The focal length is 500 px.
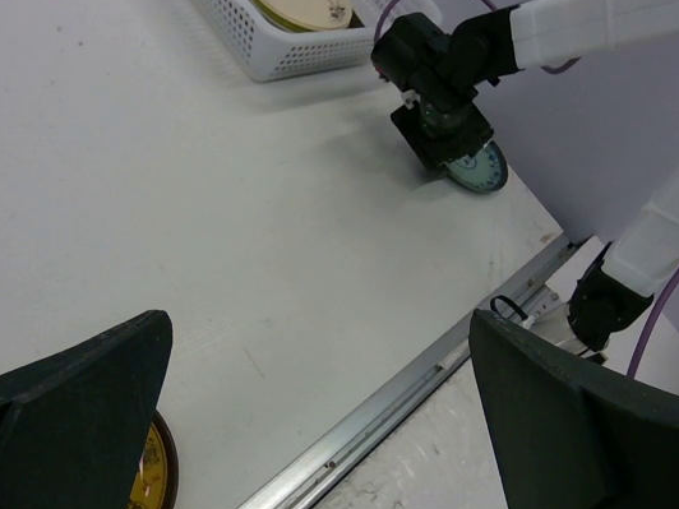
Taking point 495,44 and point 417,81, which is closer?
point 495,44

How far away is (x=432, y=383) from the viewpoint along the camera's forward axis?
51.8 centimetres

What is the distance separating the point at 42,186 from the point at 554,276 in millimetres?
634

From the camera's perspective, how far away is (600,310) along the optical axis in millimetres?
495

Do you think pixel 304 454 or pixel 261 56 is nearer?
pixel 304 454

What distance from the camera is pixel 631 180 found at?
0.742m

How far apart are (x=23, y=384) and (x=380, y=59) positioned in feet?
1.687

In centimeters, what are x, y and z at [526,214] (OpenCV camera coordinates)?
(28.5, -6.0, 75.9)

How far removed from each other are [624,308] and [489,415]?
42.7 centimetres

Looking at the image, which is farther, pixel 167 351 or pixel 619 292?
pixel 619 292

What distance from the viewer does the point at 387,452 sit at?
0.453 metres

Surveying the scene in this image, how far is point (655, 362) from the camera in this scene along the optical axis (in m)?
0.706

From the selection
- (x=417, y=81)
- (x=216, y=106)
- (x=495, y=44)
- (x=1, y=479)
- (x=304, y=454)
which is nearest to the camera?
(x=1, y=479)

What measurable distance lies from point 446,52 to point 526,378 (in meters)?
0.460

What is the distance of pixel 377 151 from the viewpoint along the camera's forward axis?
670 millimetres

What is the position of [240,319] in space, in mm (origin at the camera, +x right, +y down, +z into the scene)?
(-91, 60, 457)

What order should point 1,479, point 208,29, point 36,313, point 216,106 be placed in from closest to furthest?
point 1,479 → point 36,313 → point 216,106 → point 208,29

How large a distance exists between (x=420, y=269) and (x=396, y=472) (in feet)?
0.779

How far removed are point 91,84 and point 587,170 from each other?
27.49 inches

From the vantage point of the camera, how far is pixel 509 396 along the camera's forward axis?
0.115 m

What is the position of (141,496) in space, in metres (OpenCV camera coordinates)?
(-0.141, 0.172, 0.346)

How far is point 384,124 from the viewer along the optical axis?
0.707 meters

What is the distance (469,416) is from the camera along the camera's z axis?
0.513 metres
